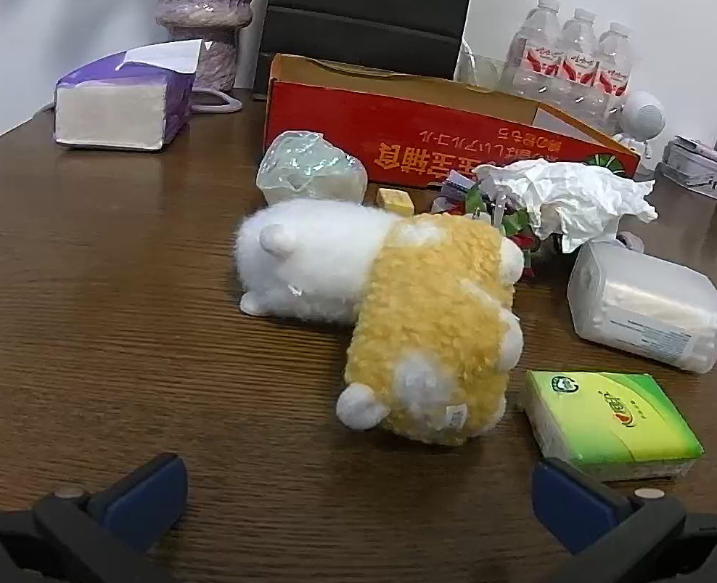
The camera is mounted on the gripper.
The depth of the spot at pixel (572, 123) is 0.55m.
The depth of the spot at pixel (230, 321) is 0.23m.
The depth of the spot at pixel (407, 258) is 0.19m.
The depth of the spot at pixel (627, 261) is 0.27m.
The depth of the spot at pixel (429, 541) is 0.15m.
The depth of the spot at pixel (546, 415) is 0.19m.
